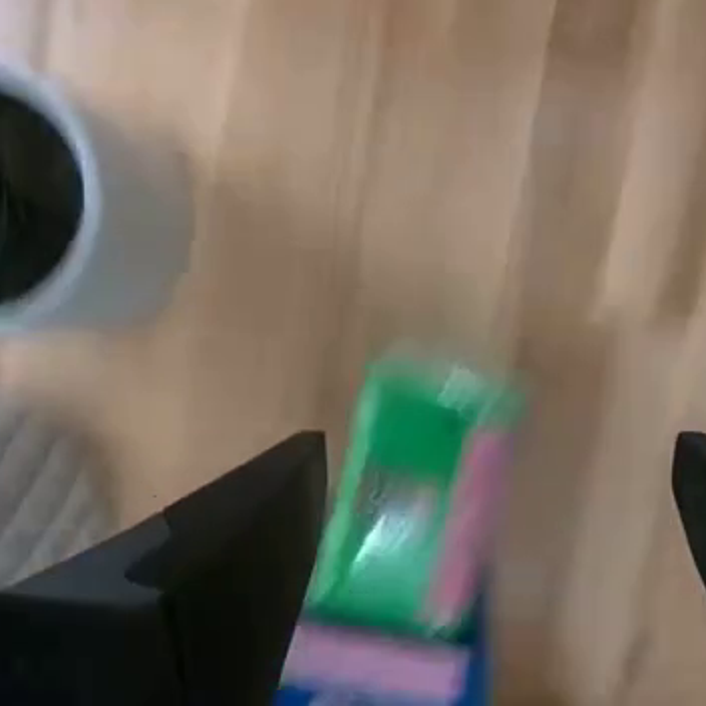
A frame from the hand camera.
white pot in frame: Yep
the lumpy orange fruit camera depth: No lumpy orange fruit in this image
